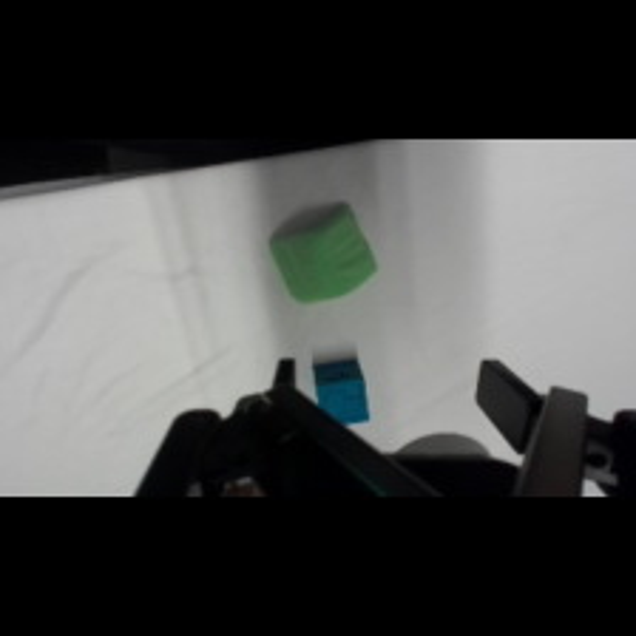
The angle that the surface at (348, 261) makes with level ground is 33°.
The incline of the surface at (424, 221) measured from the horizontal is 0°.
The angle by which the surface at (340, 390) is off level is 2°.
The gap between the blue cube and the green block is 82 mm.
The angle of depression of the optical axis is 74°.
